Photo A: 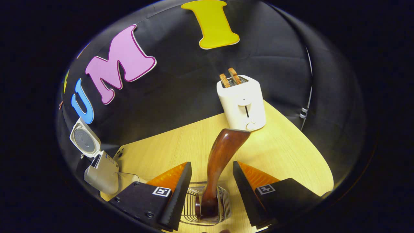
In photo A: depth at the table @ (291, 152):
0.184 m
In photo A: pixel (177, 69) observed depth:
0.313 m
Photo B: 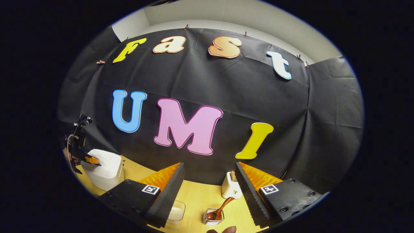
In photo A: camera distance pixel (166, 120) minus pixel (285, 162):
0.309 m
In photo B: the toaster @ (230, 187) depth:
0.455 m
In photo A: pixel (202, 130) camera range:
0.434 m
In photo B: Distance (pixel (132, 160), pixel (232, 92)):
0.968 m
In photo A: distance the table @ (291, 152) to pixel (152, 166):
0.484 m
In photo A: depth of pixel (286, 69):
0.289 m
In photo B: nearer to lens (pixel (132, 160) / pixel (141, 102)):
pixel (141, 102)
